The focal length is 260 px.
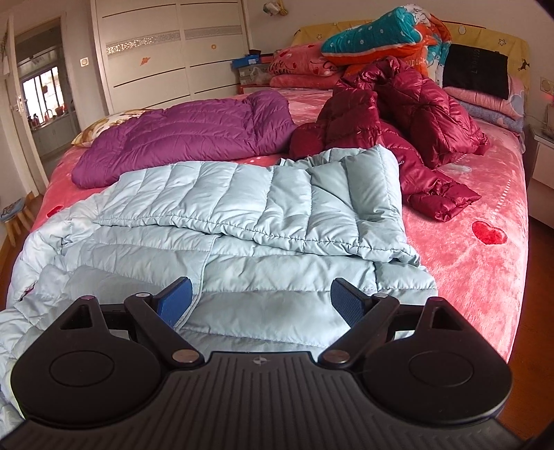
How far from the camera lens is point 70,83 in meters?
1.658

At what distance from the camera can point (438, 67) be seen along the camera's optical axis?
0.848 m

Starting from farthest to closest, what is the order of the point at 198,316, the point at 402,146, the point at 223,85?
1. the point at 223,85
2. the point at 402,146
3. the point at 198,316

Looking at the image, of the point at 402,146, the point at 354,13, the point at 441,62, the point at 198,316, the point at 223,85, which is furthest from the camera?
the point at 223,85

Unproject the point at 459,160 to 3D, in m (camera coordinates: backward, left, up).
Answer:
(-0.451, -0.437, 0.146)

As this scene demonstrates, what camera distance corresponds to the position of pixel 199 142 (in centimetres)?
44.5

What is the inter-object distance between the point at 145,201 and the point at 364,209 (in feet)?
0.850

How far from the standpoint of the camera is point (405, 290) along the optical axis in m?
0.185

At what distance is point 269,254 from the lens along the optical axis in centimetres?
23.5

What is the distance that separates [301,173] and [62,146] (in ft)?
11.309

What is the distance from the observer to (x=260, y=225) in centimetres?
24.8

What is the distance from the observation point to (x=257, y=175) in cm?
32.0

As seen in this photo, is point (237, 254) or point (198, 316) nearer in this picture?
point (198, 316)

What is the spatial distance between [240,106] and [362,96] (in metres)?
0.333

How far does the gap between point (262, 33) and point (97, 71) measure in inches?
66.58

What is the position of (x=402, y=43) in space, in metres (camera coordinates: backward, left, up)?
(-0.794, -0.586, 0.791)

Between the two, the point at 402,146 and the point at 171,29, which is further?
the point at 171,29

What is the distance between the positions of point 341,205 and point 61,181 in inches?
30.86

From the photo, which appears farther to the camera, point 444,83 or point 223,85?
point 223,85

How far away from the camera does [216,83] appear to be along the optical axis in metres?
2.321

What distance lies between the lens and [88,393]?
3.5 cm

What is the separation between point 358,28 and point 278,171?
127.0 cm

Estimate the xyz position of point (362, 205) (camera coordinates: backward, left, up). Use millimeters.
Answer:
(-267, -103, 21)
